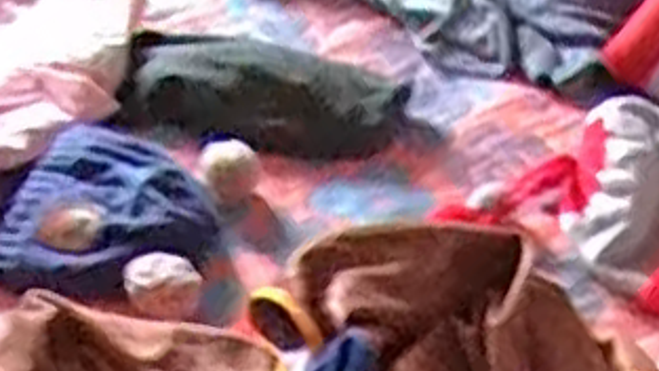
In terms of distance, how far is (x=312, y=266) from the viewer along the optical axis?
74.9 centimetres

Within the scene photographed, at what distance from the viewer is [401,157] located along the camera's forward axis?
100.2 cm

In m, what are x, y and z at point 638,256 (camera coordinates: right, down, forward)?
(0.214, 0.049, 0.873)

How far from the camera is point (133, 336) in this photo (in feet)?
2.259

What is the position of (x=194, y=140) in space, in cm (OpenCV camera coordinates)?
(-10.4, -3.5, 96.9)

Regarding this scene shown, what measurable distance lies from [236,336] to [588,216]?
296mm

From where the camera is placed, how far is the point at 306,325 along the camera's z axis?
0.731 m

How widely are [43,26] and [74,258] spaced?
13.17 inches

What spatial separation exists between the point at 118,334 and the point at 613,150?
16.00 inches

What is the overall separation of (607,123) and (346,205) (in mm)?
205

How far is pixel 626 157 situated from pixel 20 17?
56.3cm

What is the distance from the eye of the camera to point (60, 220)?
87.7 cm

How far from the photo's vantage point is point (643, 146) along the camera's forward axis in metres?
0.905

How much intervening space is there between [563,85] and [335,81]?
20.1cm

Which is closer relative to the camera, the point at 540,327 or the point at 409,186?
the point at 540,327

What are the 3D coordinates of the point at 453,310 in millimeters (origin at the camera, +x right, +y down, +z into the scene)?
(73, 73, 733)

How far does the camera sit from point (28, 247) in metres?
0.868

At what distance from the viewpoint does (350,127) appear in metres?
0.989

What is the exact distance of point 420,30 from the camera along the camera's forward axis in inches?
45.03
